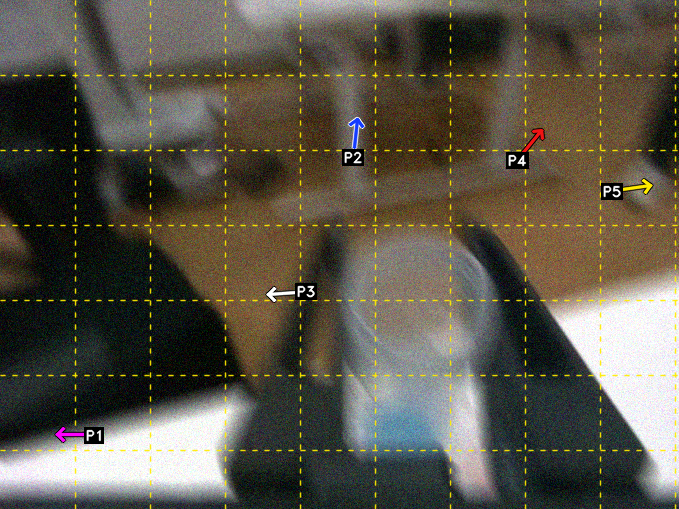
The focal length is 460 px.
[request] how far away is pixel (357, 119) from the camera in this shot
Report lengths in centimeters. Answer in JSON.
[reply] {"result_cm": 153}
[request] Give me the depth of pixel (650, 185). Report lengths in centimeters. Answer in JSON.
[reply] {"result_cm": 164}
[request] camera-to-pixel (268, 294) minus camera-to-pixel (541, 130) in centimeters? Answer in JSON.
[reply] {"result_cm": -71}
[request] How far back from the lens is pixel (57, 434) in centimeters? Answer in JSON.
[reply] {"result_cm": 44}
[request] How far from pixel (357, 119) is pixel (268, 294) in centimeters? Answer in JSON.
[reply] {"result_cm": 65}
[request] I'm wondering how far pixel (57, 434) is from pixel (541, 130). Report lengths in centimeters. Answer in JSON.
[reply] {"result_cm": 224}
